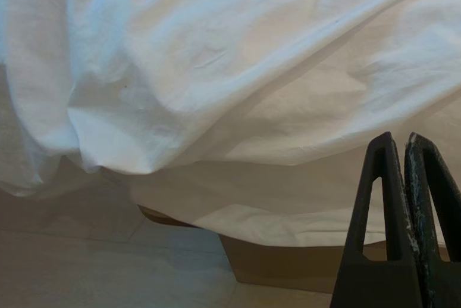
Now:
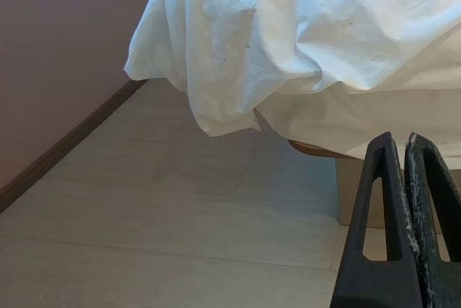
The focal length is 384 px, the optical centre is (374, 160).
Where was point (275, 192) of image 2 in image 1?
[172, 241]
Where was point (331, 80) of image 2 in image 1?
[92, 163]
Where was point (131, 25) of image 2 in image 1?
hidden
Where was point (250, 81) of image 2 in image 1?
[29, 151]
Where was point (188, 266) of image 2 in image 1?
out of view
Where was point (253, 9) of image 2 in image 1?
[3, 64]
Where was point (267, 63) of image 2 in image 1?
[28, 134]
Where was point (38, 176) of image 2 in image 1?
out of view
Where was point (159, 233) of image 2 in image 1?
[28, 292]
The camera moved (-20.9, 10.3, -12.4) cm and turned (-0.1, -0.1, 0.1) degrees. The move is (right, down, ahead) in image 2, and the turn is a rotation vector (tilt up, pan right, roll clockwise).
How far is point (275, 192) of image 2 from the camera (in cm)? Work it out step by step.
Match in image 1: (172, 241)
Lens distortion: small
With the camera's turn undone = (172, 241) rotated by (0.1, 0.1, -0.1) degrees = (173, 241)
Parallax in x = 173 - 275 = -102 px
Pixels from centre = 173 - 374 = -201 px
Depth = (focal length * move right - pixels from centre * move ahead) / parallax = (384 * (-20.9) - (-201) * (-12.4)) / (-102) = (-8025.6 - 2492.4) / (-102) = -10518 / (-102) = 103.1 cm
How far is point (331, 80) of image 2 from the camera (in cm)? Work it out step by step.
Match in image 1: (92, 163)
Lens distortion: small
With the camera's turn undone = (92, 163) rotated by (0.1, 0.1, -0.1) degrees = (93, 163)
Parallax in x = 93 - 331 = -238 px
Pixels from centre = 93 - 374 = -281 px
Depth = (focal length * move right - pixels from centre * move ahead) / parallax = (384 * (-20.9) - (-281) * (-12.4)) / (-238) = (-8025.6 - 3484.4) / (-238) = -11510 / (-238) = 48.4 cm
